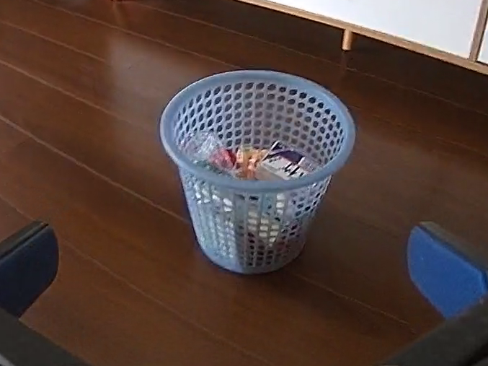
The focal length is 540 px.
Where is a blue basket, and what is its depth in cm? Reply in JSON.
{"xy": [249, 224], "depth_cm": 67.0}
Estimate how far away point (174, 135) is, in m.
0.695
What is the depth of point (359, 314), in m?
0.713
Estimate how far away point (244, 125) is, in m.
0.789
